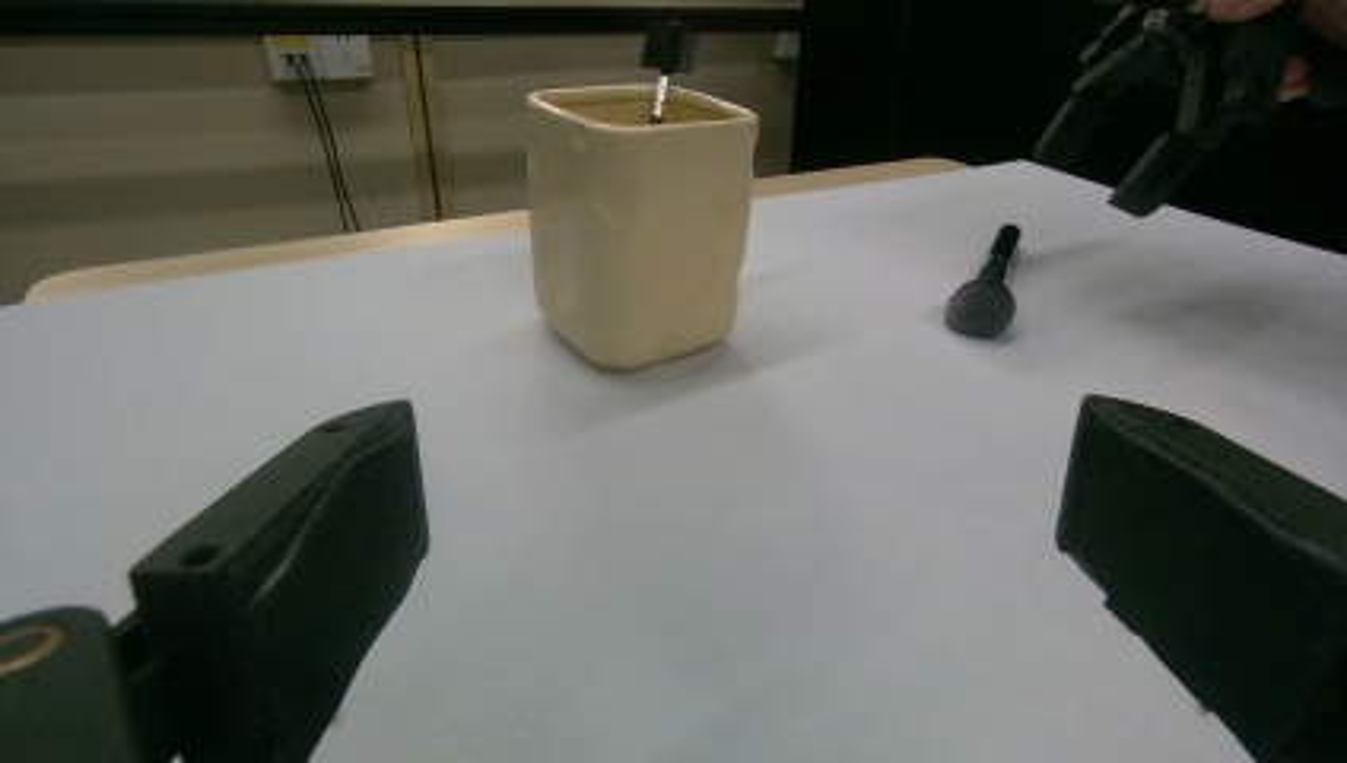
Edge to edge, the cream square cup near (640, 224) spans 9.6 cm.
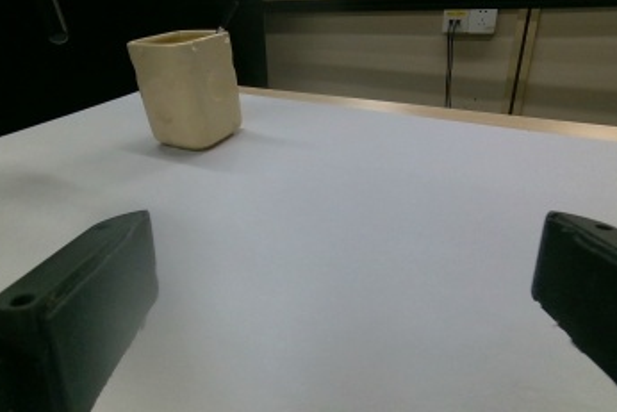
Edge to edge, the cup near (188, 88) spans 9.8 cm.
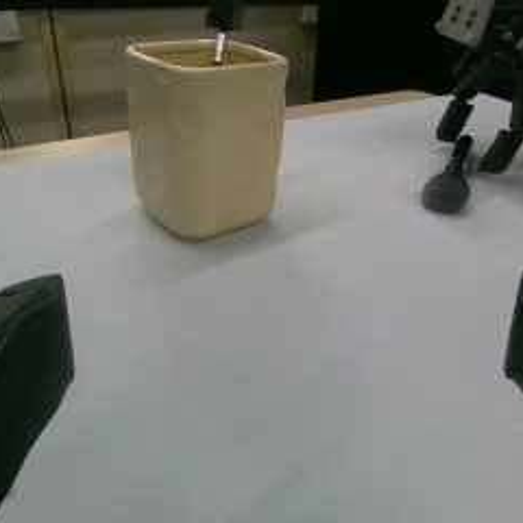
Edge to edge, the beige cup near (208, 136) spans 9.5 cm.
